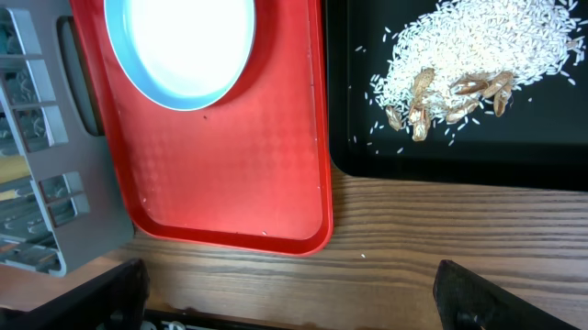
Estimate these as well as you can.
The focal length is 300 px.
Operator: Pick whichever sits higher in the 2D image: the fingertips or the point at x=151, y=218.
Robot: the point at x=151, y=218
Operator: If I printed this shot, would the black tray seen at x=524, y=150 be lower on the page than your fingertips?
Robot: no
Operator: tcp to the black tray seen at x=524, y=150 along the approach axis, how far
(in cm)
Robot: 16.0 centimetres
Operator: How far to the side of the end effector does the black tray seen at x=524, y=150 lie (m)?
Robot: 0.194 metres to the right
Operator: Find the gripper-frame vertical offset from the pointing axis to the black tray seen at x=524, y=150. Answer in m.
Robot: 0.021 metres down
